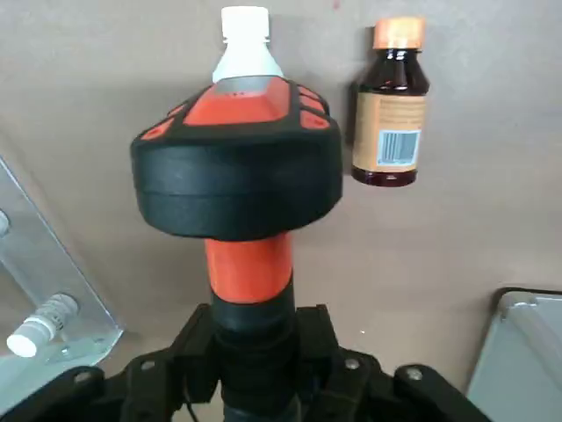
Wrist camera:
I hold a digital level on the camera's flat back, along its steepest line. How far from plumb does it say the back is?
64 deg
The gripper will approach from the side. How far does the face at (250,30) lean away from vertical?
78 deg
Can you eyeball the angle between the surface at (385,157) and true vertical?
86 deg
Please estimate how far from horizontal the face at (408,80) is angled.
28 deg
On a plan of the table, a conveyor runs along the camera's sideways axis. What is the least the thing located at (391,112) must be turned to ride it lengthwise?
90 deg
